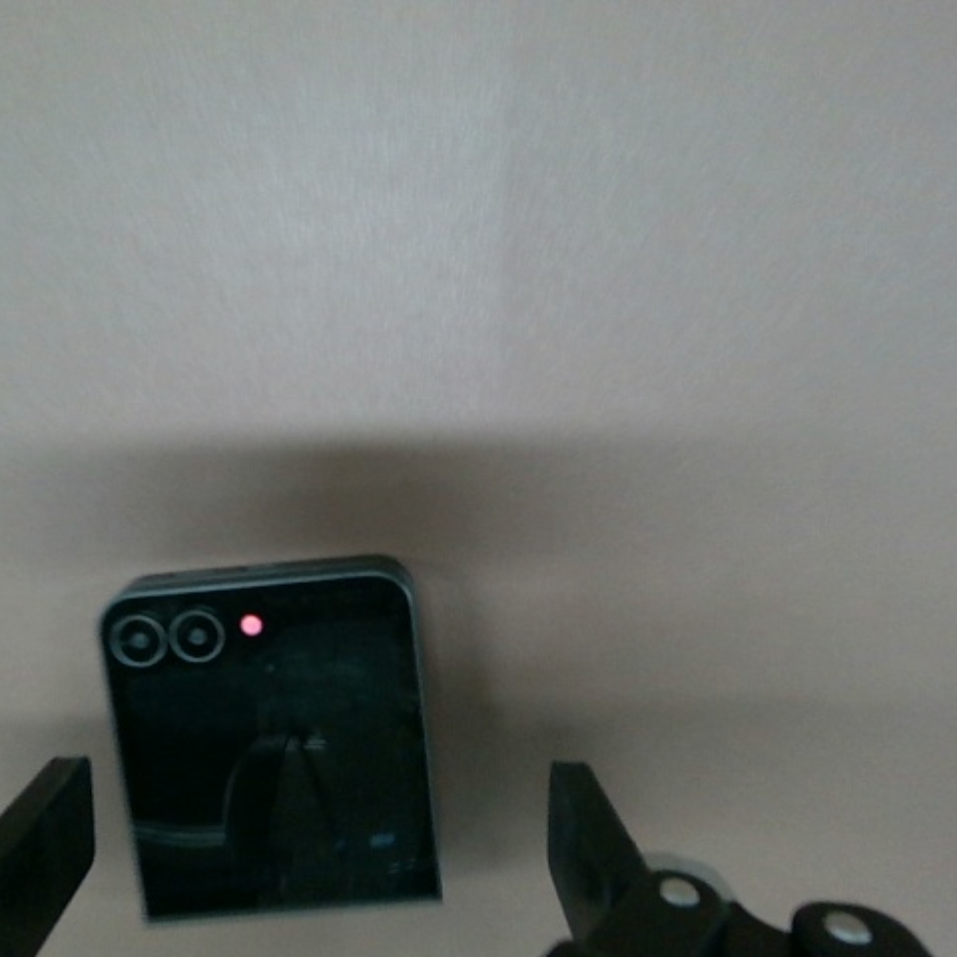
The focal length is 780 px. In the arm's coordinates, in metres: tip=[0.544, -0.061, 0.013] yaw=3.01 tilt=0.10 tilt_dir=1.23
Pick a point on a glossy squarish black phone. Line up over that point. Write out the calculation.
Glossy squarish black phone: pixel (270, 740)
Spot straight below the gripper: (324, 766)
Error right in the image ≈ -0.012 m
Error up in the image ≈ 0.006 m
Image right, in the arm's axes = (cos(yaw), sin(yaw)) = (cos(3.01), sin(3.01)) = (-0.991, 0.131)
Image up, in the arm's axes = (-sin(yaw), cos(yaw)) = (-0.131, -0.991)
Move = error right · image right + error up · image up = -0.012 · (-0.991, 0.131) + 0.006 · (-0.131, -0.991) = (0.011, -0.008) m
Goal = tip + move = (0.544, -0.061) + (0.011, -0.008) = (0.555, -0.069) m
Distance to move = √(0.011² + (-0.008)²) = 0.014 m
Lined up to begin with (within 0.02 m)? 0.014 < 0.02, so yes
